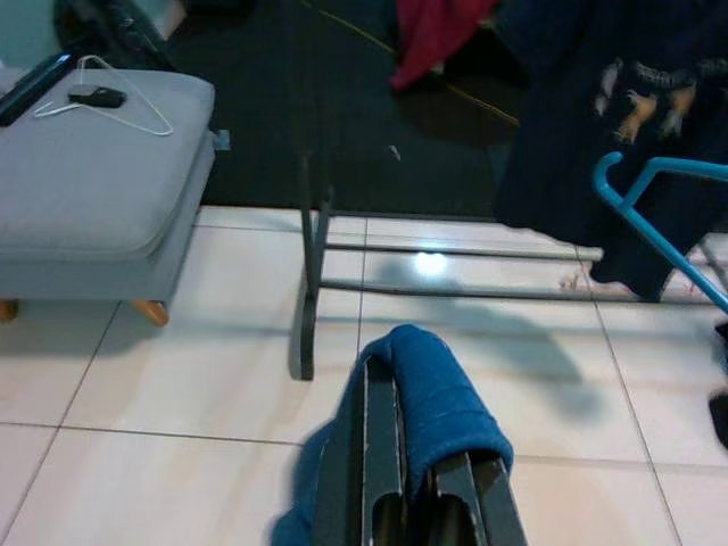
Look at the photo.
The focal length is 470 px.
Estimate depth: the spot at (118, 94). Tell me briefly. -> 92.9 cm.
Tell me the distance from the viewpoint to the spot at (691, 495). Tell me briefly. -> The camera is 84.2 cm from the spot at (691, 495).
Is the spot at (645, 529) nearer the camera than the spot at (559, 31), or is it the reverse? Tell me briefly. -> The spot at (559, 31), it seems.
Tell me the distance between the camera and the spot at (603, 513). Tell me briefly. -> 81.8 cm, roughly.
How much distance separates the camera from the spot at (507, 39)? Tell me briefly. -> It's 64.0 cm away.
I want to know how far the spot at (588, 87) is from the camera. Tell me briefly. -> It's 62.6 cm away.
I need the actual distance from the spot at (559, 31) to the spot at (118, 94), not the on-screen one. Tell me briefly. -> roughly 82.6 cm
